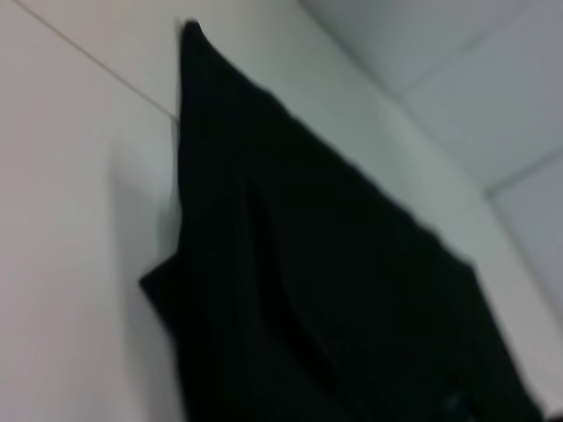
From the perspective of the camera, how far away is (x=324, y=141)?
1.863 ft

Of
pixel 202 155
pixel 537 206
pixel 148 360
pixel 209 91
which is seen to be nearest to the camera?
pixel 148 360

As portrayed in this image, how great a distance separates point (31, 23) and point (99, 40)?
0.164ft

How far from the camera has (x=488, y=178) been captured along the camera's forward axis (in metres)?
1.226

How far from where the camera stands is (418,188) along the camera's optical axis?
0.776 metres

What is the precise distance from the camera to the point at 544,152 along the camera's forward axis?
118.7 centimetres

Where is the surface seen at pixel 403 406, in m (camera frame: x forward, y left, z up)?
(0.374, -0.089, -0.133)

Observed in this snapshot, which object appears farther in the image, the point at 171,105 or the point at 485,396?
the point at 485,396

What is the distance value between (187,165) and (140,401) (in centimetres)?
15.8

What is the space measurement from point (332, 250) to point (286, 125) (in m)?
0.143

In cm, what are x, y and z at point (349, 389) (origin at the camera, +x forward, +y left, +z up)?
(33.3, -4.6, -10.8)

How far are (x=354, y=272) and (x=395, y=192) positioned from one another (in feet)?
0.876

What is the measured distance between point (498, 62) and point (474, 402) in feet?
2.449

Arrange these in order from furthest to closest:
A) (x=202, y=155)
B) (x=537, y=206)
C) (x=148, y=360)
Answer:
1. (x=537, y=206)
2. (x=202, y=155)
3. (x=148, y=360)

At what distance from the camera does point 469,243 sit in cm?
82.4

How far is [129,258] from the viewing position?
25.8 cm

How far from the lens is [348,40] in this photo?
94.4 cm

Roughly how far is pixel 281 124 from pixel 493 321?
1.226 feet

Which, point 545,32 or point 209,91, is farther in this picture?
point 545,32

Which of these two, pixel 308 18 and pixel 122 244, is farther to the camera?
pixel 308 18

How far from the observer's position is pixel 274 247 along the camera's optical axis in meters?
0.356

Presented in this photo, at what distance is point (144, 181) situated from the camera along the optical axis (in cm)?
29.9

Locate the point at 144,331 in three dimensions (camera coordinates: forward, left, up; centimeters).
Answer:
(24.0, 5.8, -5.2)
